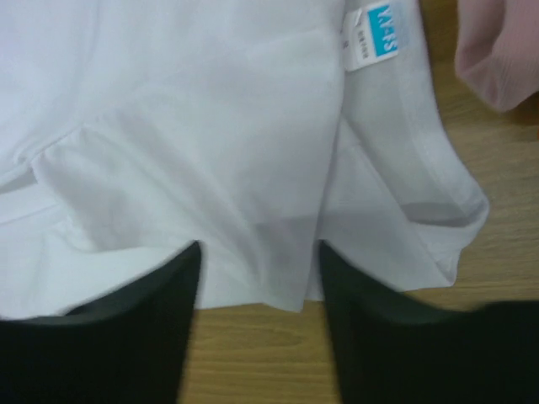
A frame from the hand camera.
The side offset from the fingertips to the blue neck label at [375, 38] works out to 5.5 cm to the right.
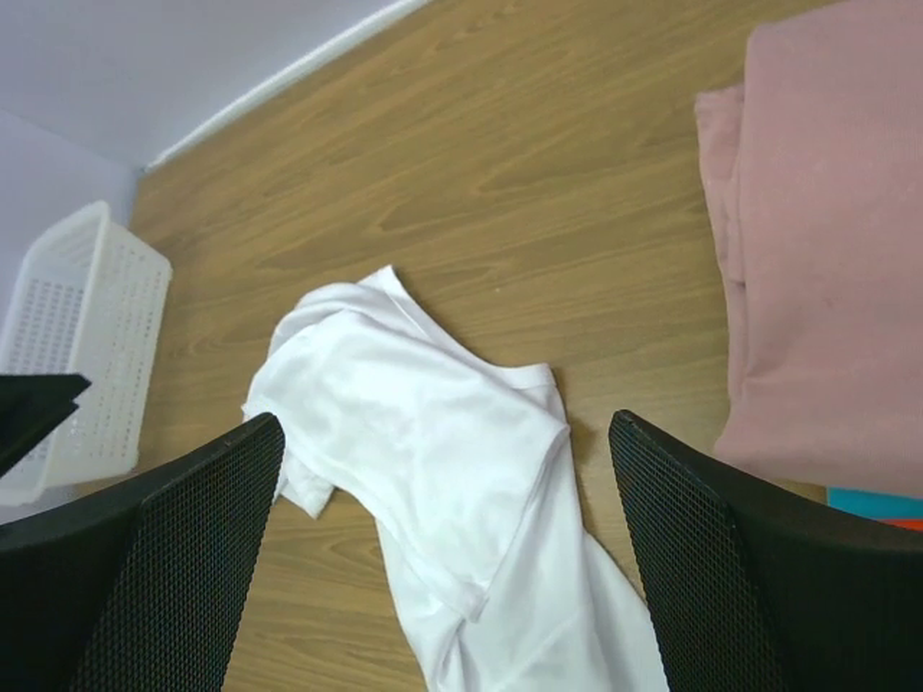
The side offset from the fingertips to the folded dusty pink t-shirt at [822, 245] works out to 15.0 cm to the right.
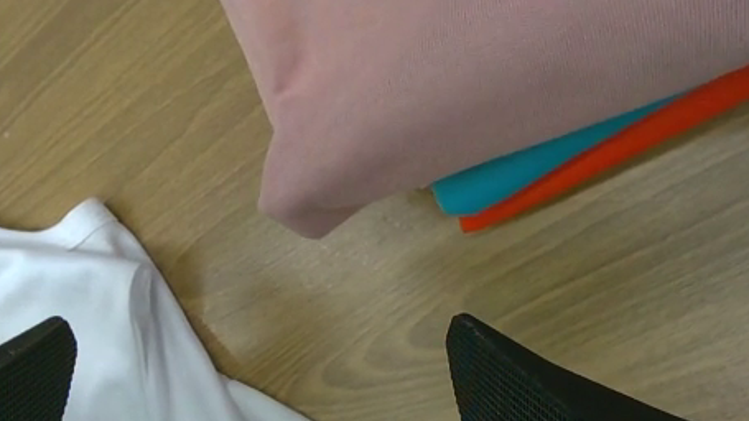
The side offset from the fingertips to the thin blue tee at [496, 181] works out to 6.9 cm to the right.
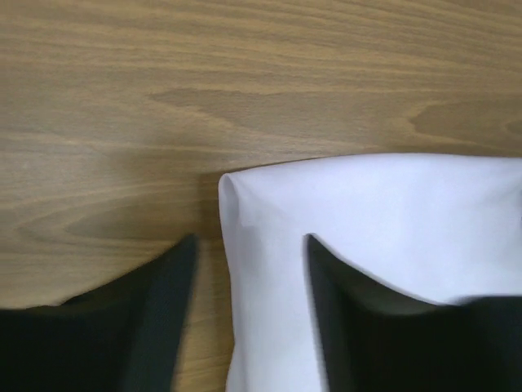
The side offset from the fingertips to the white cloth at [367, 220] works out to 7.7 cm to the right.
